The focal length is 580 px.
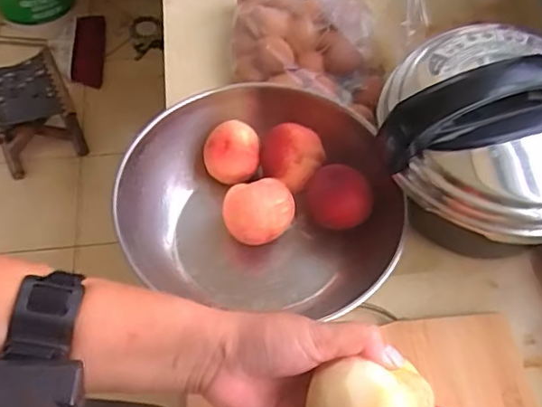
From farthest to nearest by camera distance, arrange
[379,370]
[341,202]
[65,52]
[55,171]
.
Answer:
1. [65,52]
2. [55,171]
3. [341,202]
4. [379,370]

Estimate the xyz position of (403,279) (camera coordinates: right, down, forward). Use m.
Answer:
(0.149, 0.085, 0.657)

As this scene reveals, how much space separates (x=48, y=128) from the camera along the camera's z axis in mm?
1641

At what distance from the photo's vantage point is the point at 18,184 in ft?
5.475

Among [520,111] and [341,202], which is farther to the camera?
[341,202]

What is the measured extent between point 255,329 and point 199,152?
38.4 centimetres

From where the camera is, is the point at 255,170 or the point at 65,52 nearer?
the point at 255,170

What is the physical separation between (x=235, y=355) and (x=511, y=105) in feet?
1.183

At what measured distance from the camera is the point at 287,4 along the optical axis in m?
0.739

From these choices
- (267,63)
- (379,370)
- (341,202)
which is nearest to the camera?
(379,370)

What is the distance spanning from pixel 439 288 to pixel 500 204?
0.150 metres

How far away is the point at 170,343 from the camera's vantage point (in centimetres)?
34.7

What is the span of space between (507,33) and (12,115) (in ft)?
4.435

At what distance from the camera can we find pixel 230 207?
2.058ft

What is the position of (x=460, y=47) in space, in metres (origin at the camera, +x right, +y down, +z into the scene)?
(0.194, -0.160, 0.603)

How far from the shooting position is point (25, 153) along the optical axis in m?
1.667

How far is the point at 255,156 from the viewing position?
68.1cm

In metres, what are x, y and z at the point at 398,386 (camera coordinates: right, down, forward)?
(0.073, 0.104, 0.332)

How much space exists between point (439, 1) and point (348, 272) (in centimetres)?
48.8

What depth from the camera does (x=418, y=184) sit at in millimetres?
574

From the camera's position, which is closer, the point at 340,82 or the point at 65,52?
the point at 340,82

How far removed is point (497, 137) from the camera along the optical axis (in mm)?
542

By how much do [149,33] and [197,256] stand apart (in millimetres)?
1460
